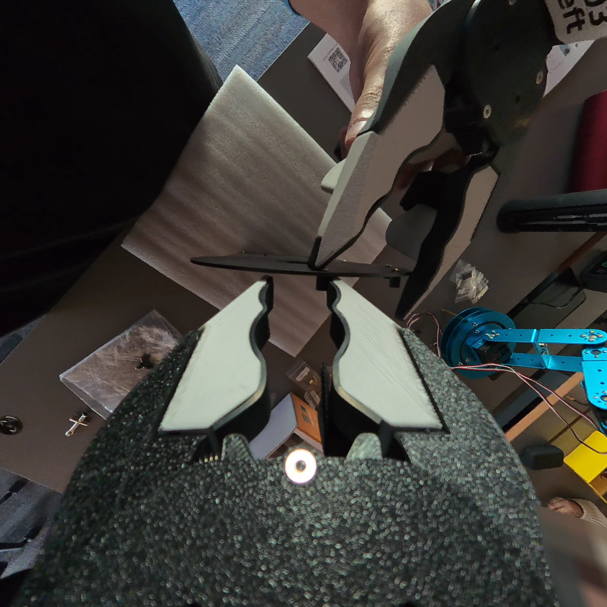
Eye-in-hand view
[request] I want to know how far the plastic bag @ (121, 354) is from point (256, 107). Reply in plain English.
[reply] My estimate is 409 mm.
[request] Between the white foam sheet @ (236, 184) and point (172, 20), how far is it? Reply in plain English.
[reply] Close to 160 mm.
[request] Point (297, 169) further away than point (172, 20)?
[reply] Yes.
[request] From where the camera is, is point (51, 376) the more distant one compared to point (43, 286)?
[reply] Yes.
[request] Could you estimate how far the plastic bag @ (121, 354) is from the camera? Reply in plain English.
[reply] It's roughly 395 mm from the lens.
[request] In the actual world, point (51, 376) is how far from point (43, 286)? Reply in plain English.
[reply] 165 mm or so.
[request] Check if point (396, 111) is closer to camera than the white foam sheet @ (236, 184).
[reply] Yes.
